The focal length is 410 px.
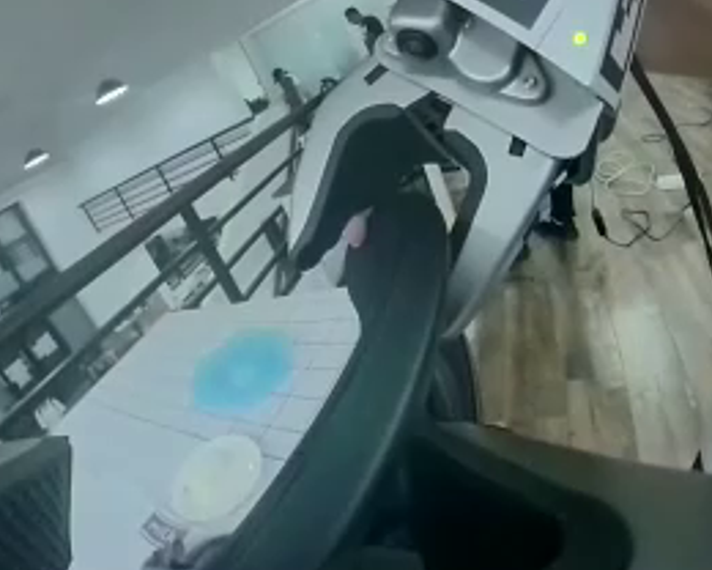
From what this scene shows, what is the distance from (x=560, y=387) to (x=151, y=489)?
1260mm

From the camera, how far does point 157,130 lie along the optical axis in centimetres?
569.9

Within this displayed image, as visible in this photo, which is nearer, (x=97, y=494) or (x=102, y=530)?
(x=102, y=530)

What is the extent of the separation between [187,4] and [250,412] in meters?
5.48

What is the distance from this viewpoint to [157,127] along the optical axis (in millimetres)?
5686

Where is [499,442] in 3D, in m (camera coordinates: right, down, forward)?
(0.030, 0.032, 0.087)

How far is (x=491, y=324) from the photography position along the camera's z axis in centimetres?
175.7

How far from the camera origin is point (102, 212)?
602.8 centimetres

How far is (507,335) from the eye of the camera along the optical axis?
167.6 centimetres

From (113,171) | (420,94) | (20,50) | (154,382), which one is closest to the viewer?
(420,94)

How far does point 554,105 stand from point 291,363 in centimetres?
66.8

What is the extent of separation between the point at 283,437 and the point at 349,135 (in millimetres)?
522

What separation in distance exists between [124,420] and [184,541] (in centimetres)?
37.6

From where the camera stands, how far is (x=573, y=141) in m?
0.16

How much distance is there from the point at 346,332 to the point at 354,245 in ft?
1.84

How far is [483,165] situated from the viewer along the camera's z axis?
0.18 m

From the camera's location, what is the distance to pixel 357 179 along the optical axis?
0.23 meters

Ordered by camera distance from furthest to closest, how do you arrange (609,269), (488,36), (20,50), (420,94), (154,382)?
(20,50) → (609,269) → (154,382) → (420,94) → (488,36)

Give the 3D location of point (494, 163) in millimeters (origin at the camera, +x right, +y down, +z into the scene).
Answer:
(60, -50, 177)

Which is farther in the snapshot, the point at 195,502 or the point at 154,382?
the point at 154,382

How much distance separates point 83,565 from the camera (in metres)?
0.48

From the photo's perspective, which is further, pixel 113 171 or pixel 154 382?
pixel 113 171

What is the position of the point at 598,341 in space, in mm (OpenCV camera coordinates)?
(853, 209, 1472)
